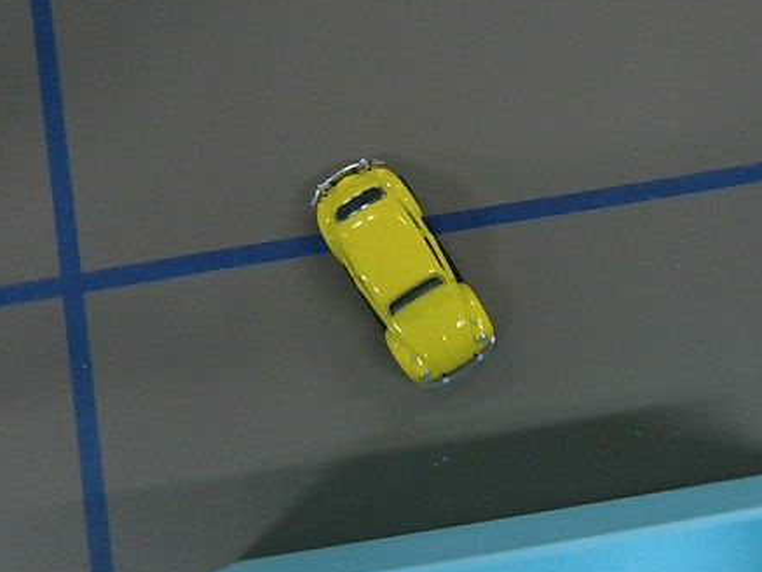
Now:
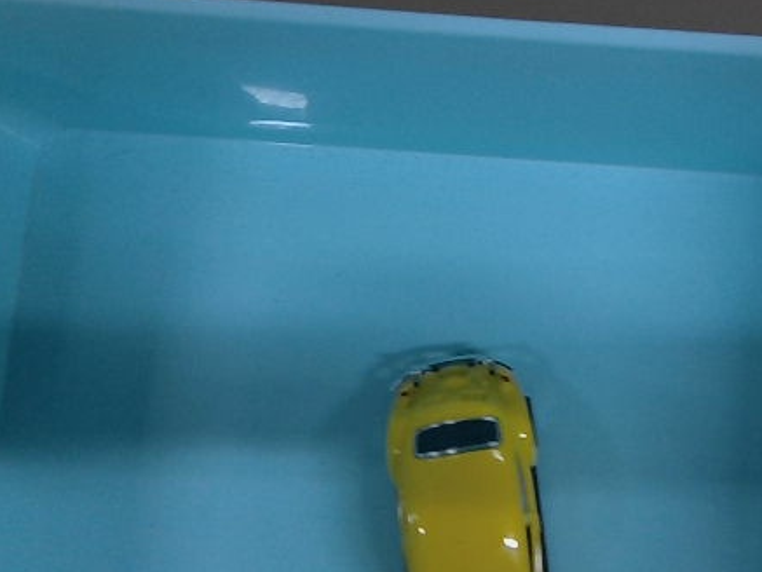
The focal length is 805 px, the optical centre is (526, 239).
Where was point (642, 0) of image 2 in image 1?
[630, 367]
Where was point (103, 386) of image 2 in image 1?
out of view
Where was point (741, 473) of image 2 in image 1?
out of view
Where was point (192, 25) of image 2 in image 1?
out of view
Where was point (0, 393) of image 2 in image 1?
out of view
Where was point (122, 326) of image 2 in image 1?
out of view
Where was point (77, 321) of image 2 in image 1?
out of view
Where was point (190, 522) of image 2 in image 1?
out of view
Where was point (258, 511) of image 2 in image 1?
out of view
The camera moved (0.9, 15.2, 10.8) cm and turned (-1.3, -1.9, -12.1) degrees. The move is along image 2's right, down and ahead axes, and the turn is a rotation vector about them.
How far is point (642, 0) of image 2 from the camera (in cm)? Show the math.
Match in image 1: (630, 367)
Lens distortion: small
Corrected for the turn = (630, 367) rotated by (1.3, 1.9, 12.1) degrees = (629, 371)
Parallax in y = 371 - 0 = 371 px
Pixels from centre = 371 - 239 = 132 px
Depth = (focal length * move down - pixels from centre * move ahead) / parallax = (805 * 15.2 - 132 * 10.8) / 371 = (12236 - 1425.6) / 371 = 10810.4 / 371 = 29.1 cm
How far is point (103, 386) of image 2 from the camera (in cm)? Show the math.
Match in image 1: out of view, so can't triangulate
Depth ~ 27.2 cm
